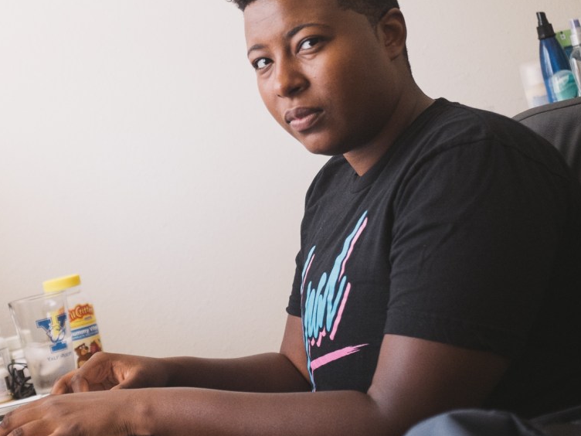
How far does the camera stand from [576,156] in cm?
101

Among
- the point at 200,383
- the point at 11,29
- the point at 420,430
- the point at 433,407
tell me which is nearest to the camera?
the point at 420,430

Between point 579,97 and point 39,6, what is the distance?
4.44 feet

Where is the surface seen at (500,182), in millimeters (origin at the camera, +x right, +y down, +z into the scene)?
(208, -35, 854)

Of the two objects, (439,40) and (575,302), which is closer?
(575,302)

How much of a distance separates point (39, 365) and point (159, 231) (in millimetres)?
546

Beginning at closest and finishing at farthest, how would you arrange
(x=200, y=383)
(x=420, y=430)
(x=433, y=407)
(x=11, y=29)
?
(x=420, y=430)
(x=433, y=407)
(x=200, y=383)
(x=11, y=29)

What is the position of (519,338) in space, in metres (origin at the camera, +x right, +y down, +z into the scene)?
(0.22, 0.12, 0.84)

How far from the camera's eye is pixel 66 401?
97cm

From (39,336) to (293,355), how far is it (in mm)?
537

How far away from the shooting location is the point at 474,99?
213 centimetres

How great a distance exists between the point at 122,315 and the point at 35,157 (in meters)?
0.43

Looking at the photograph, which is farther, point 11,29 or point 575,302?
point 11,29

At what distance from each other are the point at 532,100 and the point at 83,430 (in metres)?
1.49

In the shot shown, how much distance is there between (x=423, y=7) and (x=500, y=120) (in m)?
1.25

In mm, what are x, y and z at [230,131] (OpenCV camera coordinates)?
(-146, -212, 2026)

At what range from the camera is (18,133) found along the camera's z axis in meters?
1.95

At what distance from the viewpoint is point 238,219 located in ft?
6.67

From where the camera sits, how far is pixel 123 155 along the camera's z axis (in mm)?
1990

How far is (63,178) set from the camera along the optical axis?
6.46ft

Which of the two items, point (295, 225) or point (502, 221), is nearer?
point (502, 221)

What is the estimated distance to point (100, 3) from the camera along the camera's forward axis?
1.97m

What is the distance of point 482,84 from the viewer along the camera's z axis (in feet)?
7.00
